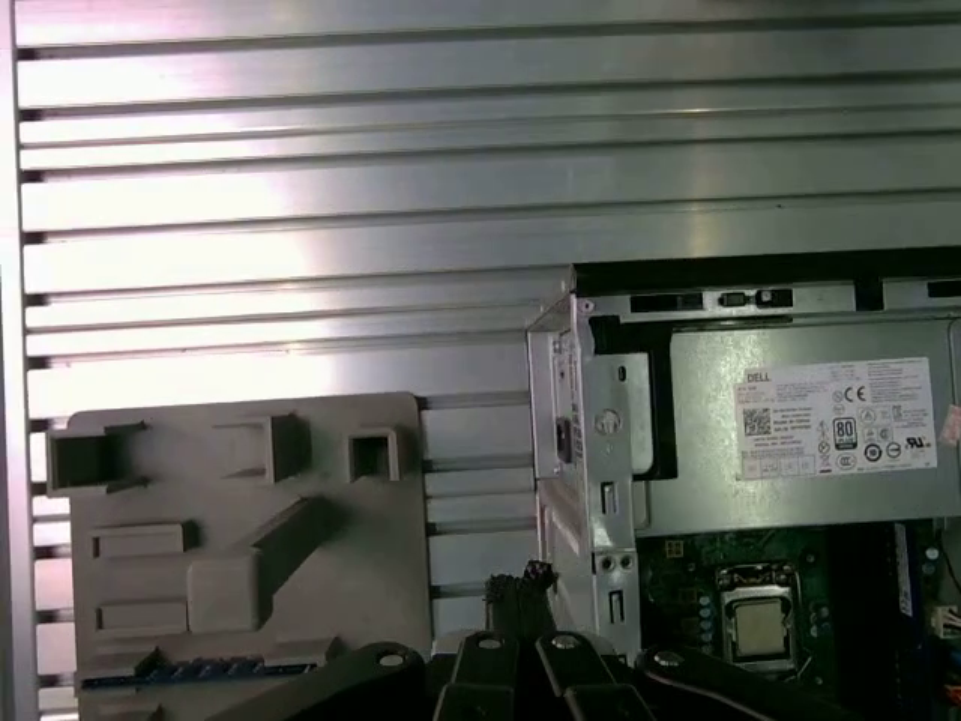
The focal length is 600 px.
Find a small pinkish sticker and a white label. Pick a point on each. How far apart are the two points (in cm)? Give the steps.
Small pinkish sticker: pixel (952, 424), depth ≈ 22.6 cm
White label: pixel (829, 419), depth ≈ 22.5 cm
Gap in the image plane ≈ 4.8 cm
Depth gap = 22.6 - 22.5 = 0.1 cm
Straight-line distance = √(gap in the image plane² + depth gap²) = √(4.8² + 0.1²) = 4.8 cm
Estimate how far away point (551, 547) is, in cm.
31.5
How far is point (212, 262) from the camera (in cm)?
37.6
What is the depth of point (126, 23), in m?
0.380
